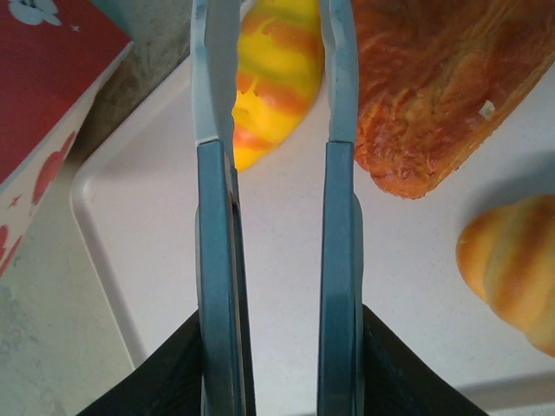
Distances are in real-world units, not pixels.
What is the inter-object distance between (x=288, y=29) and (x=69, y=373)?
0.434 metres

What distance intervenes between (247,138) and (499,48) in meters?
0.126

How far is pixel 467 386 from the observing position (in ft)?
0.603

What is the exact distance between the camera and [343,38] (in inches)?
3.65

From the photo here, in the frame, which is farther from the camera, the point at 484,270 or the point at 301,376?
the point at 301,376

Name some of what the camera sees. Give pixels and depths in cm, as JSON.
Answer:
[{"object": "tray", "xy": [147, 234], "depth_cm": 29.4}]

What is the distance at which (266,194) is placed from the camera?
0.233 metres

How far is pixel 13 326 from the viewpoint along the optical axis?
44.5 cm

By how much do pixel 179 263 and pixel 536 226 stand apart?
9.37 inches

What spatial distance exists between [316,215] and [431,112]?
9.3 centimetres

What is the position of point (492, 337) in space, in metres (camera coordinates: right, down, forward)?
(0.112, 0.069, 0.176)

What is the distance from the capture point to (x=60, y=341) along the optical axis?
39.2 centimetres

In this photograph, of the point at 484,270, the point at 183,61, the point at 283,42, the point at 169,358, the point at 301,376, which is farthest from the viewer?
the point at 183,61

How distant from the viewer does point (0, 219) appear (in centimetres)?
16.6

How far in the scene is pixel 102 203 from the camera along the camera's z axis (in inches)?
12.60

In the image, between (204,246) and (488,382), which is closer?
(204,246)

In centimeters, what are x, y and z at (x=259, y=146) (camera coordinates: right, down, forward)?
(-1.1, -3.6, 20.5)

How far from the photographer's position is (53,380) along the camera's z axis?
410 millimetres
